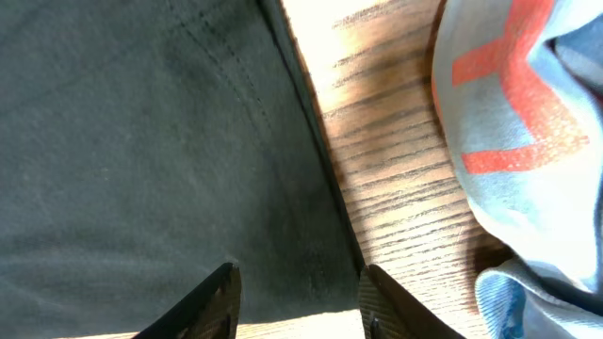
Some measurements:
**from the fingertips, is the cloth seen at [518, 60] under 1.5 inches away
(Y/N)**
N

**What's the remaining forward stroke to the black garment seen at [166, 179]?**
about 1.9 inches

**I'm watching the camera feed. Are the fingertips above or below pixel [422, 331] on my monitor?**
above

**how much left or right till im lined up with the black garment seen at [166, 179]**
left: 2.3 inches

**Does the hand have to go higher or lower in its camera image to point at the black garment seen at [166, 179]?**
up

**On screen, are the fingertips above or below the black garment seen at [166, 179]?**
below

